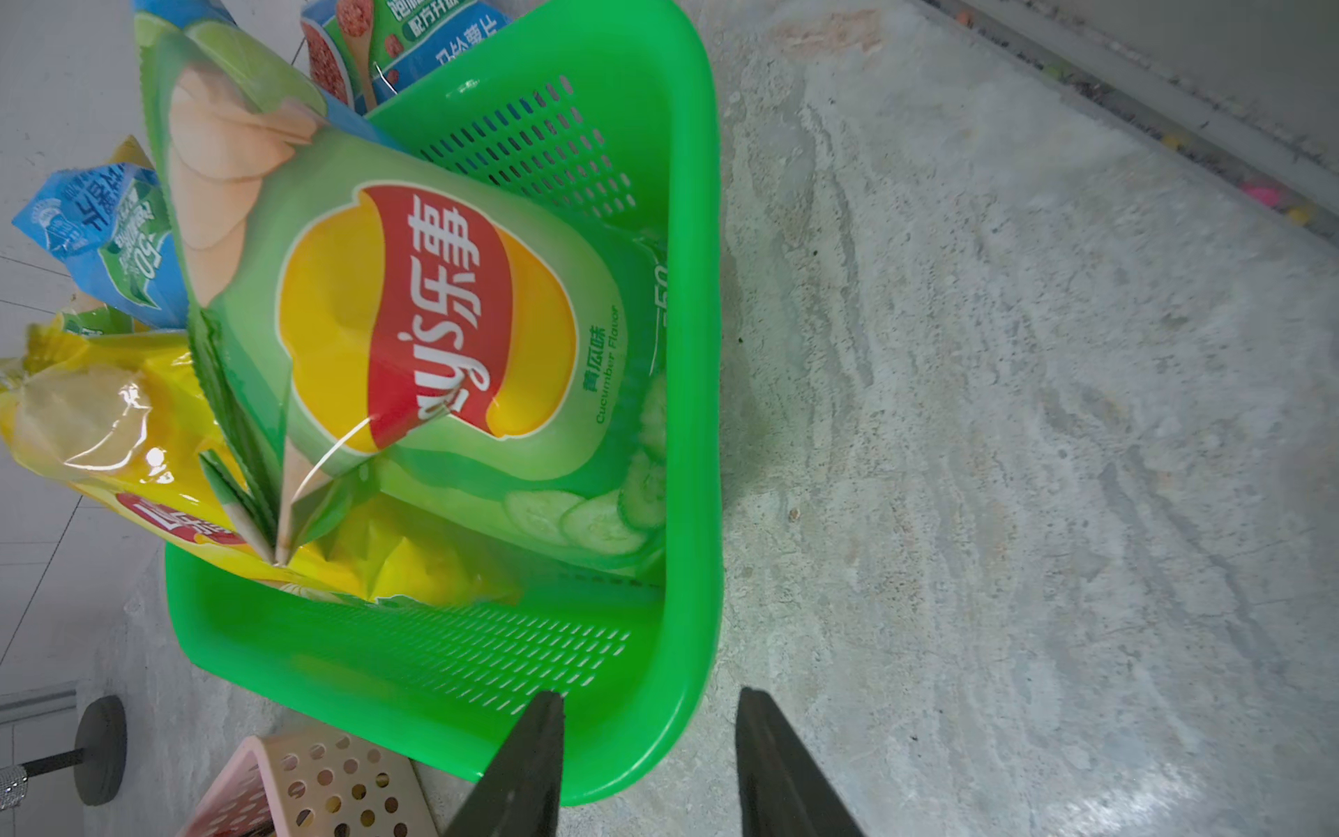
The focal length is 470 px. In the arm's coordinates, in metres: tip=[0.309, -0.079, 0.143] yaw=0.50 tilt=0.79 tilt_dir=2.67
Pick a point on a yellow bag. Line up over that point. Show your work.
Yellow bag: at (109, 425)
Spot straight below the gripper: (722, 662)
Offset right in the picture ≈ -0.185 m
Offset up in the picture ≈ 0.064 m
Picture right, in the arm's axes = (cos(yaw), sin(yaw)) = (cos(0.50), sin(0.50)) = (0.878, 0.479)
Picture up, in the arm's axes = (-sin(yaw), cos(yaw)) = (-0.479, 0.878)
Move = offset right * picture right + offset up * picture up = -0.185 * (0.878, 0.479) + 0.064 * (-0.479, 0.878) = (-0.193, -0.032) m
New position = tip + move = (0.309, -0.079) + (-0.193, -0.032) = (0.116, -0.111) m
Distance to move = sqrt((-0.193)^2 + (-0.032)^2) = 0.196 m
Lined up to begin with (within 0.02 m)? 0.196 >= 0.02, so no
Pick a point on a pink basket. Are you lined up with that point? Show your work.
Pink basket: at (318, 782)
Spot straight below the gripper: (722, 662)
Offset right in the picture ≈ -0.256 m
Offset up in the picture ≈ -0.102 m
Picture right, in the arm's axes = (cos(yaw), sin(yaw)) = (cos(0.50), sin(0.50)) = (0.878, 0.479)
Picture up, in the arm's axes = (-sin(yaw), cos(yaw)) = (-0.479, 0.878)
Move = offset right * picture right + offset up * picture up = -0.256 * (0.878, 0.479) + (-0.102) * (-0.479, 0.878) = (-0.176, -0.212) m
New position = tip + move = (0.309, -0.079) + (-0.176, -0.212) = (0.133, -0.291) m
Distance to move = sqrt((-0.176)^2 + (-0.212)^2) = 0.276 m
Lined up (within 0.02 m)? 0.276 >= 0.02, so no
